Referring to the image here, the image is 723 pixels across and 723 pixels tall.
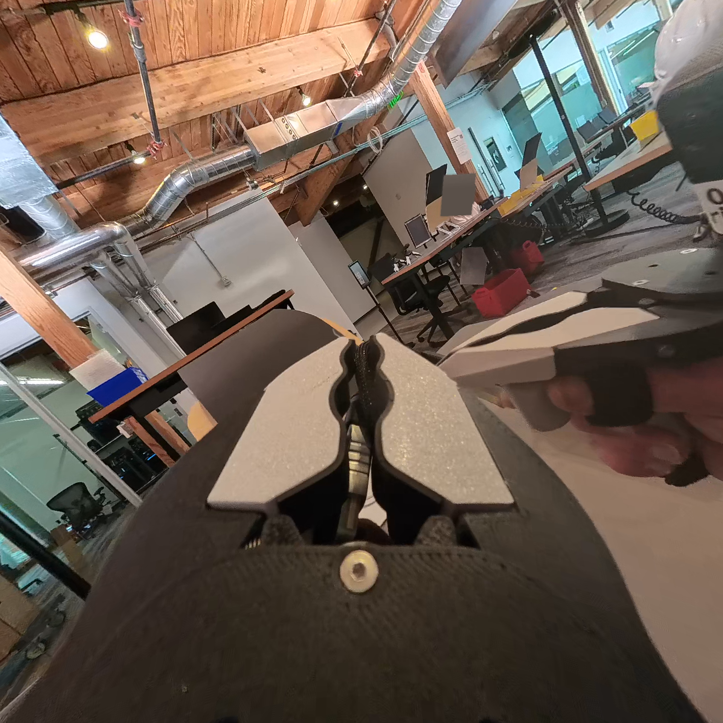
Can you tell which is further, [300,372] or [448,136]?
[448,136]

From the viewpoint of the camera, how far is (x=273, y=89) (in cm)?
311.2

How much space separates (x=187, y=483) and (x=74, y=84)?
151.57 inches

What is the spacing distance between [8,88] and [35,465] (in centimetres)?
390.7

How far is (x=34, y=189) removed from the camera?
1916 millimetres

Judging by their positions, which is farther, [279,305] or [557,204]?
[557,204]

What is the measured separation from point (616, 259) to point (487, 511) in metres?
3.231

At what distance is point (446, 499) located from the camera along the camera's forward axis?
2.50 inches

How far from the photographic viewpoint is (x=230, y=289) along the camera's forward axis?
456.0 cm

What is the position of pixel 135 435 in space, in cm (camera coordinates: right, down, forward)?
(-355.1, 116.8, 476.4)

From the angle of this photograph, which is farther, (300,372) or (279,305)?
(279,305)

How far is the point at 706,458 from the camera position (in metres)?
0.144

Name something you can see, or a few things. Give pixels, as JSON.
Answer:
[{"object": "black braided HDMI cable", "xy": [364, 376]}]

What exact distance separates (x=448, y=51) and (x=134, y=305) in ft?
16.597

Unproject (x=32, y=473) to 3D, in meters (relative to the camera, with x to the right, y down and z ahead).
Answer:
(-4.062, 1.390, 3.751)

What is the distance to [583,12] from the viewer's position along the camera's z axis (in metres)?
4.926

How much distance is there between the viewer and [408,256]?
275.5cm

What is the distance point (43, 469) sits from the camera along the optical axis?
151.41 inches
